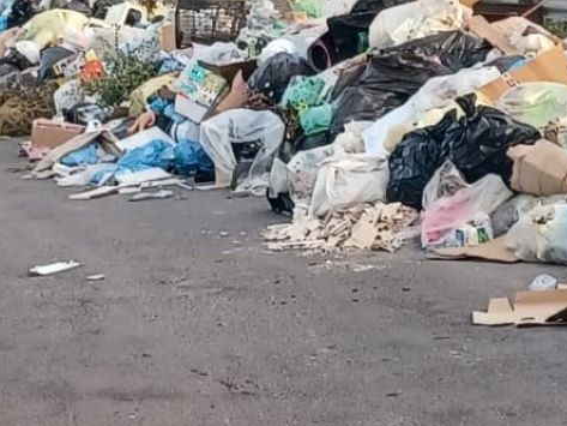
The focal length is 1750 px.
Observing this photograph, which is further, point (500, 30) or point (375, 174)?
point (500, 30)

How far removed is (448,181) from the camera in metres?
10.3

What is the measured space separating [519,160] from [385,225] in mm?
937

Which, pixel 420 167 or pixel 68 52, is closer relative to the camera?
pixel 420 167

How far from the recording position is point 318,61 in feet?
46.9

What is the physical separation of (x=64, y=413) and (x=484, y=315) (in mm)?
2218

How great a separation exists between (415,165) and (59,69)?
846cm

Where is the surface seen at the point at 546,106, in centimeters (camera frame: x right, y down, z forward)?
(166, -67, 1100)

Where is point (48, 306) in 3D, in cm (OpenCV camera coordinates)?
(-119, 47, 894)

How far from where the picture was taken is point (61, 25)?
789 inches

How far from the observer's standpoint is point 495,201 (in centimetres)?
1006

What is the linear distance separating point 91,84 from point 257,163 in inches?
170

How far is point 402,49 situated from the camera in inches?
517

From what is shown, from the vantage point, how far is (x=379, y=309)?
8.50 metres

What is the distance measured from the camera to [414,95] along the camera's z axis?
41.0ft

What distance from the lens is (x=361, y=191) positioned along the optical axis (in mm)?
10788

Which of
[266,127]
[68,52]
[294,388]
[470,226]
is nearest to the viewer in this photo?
[294,388]

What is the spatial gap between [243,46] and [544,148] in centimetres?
652

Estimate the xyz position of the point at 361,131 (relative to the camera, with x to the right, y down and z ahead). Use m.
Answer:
(0.53, -0.55, 11.86)

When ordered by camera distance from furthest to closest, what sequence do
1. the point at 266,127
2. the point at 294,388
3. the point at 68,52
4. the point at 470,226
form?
the point at 68,52
the point at 266,127
the point at 470,226
the point at 294,388

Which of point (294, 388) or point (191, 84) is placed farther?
point (191, 84)

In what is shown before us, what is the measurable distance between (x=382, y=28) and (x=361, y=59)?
71 cm

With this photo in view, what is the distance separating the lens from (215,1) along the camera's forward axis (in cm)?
1804
